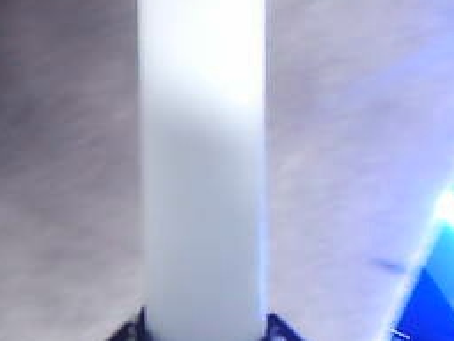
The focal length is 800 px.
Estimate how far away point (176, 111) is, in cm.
11.3
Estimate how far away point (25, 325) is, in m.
0.220
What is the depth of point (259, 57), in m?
0.113
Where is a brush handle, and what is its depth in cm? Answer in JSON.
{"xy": [203, 199], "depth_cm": 11.4}
